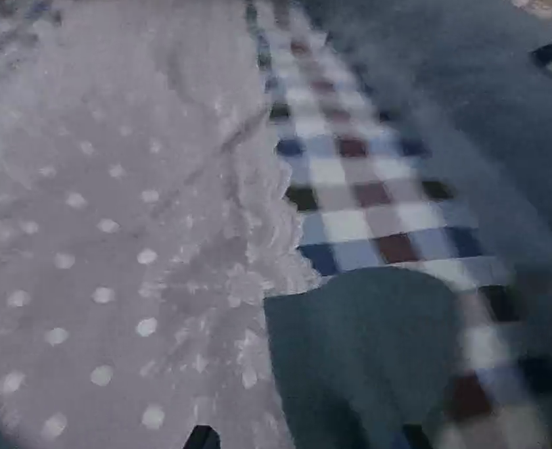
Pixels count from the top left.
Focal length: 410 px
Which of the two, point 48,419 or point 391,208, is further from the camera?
point 391,208

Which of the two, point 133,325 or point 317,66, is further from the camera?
point 317,66

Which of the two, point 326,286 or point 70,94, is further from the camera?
point 70,94

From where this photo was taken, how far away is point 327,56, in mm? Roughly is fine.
about 434 mm

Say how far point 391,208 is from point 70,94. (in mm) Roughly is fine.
about 269 mm

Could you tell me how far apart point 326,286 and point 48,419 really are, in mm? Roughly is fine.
about 154 mm

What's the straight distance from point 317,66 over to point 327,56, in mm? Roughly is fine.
about 39 mm

